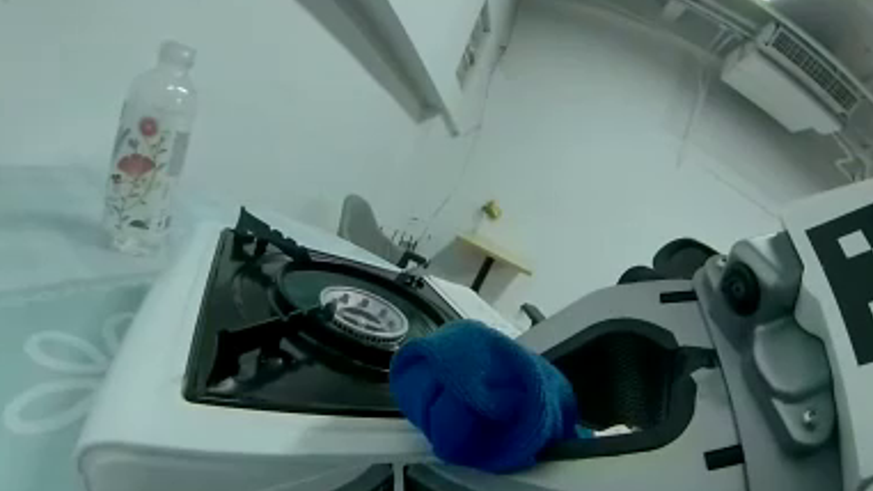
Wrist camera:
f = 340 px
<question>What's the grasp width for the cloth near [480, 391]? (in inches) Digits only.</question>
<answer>1.9</answer>
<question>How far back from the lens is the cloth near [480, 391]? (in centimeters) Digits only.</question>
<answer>10.3</answer>
